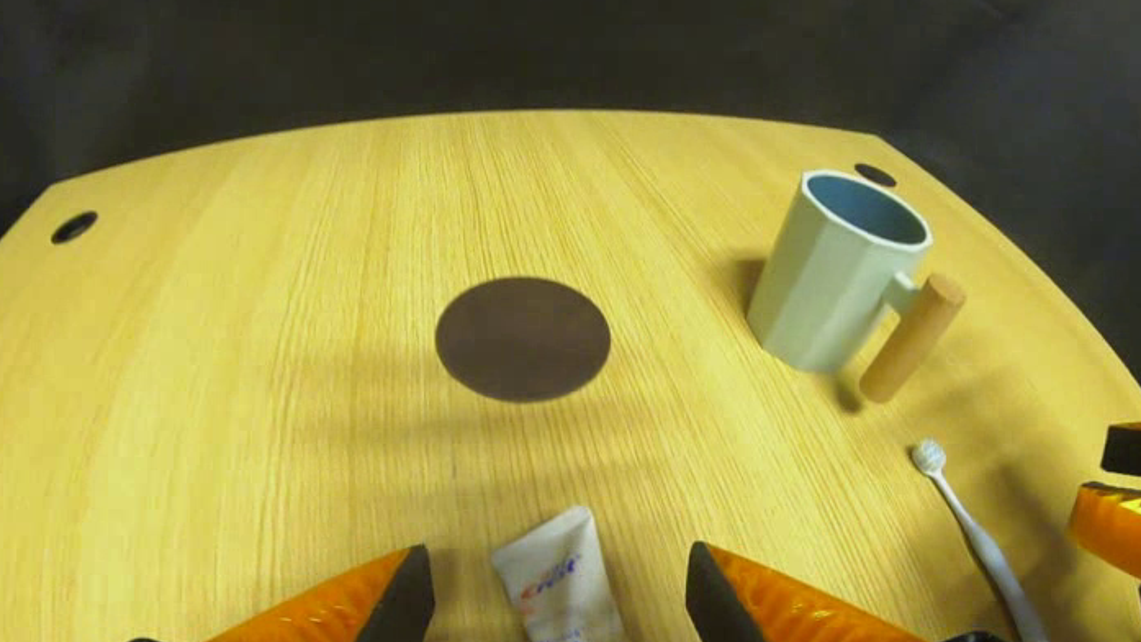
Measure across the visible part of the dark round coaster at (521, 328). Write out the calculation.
Physical size: about 8.3 cm
Opposite edges: (436, 339), (609, 339)
Size in the image = 609 - 436 = 173 px
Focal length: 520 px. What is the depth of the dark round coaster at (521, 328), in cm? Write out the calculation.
Distance from the camera = focal length * physical size / size in the image = 520 * 8.3 / 173 = 24.9 cm
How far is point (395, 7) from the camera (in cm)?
32.2
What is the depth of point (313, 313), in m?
0.245
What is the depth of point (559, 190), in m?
0.345
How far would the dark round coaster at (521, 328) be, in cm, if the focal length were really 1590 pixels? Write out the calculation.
Distance from the camera = focal length * physical size / size in the image = 1590 * 8.3 / 173 = 76.3 cm
